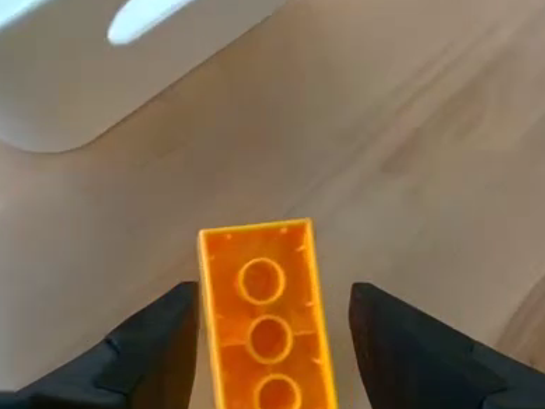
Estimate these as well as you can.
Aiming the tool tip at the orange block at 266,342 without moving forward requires 0.4 cm left and 1.0 cm down.
